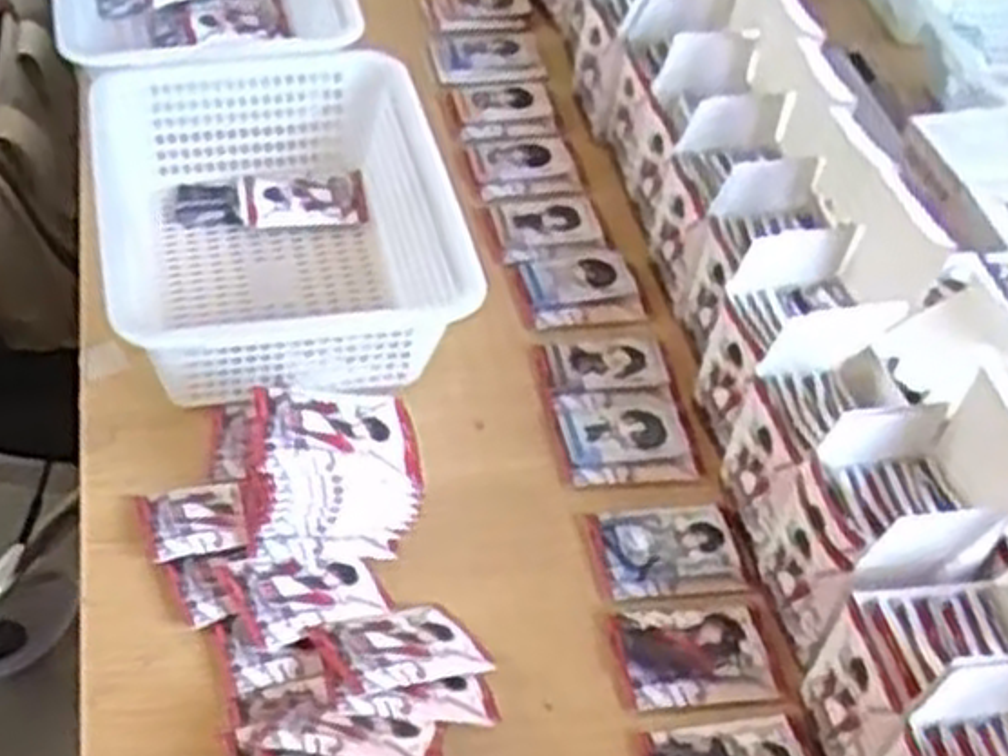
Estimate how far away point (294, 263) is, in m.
1.000
